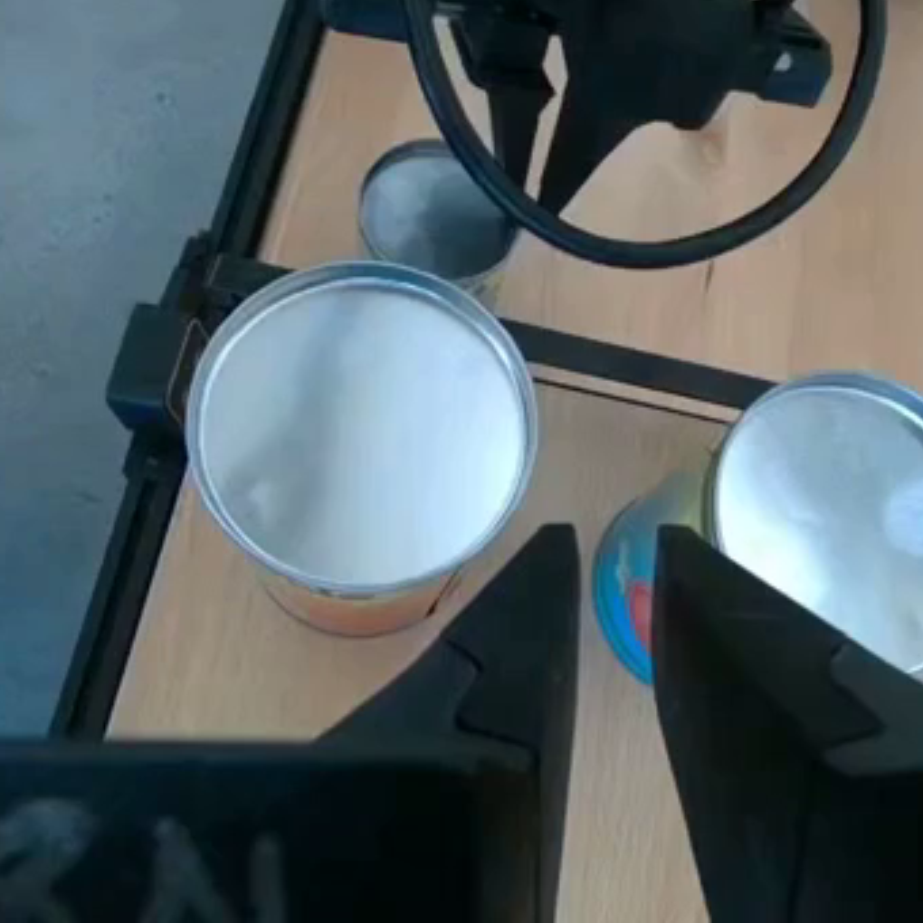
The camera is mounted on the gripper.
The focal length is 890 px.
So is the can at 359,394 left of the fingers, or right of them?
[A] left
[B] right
A

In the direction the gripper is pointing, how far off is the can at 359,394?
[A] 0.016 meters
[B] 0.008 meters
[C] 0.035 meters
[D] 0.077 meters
D

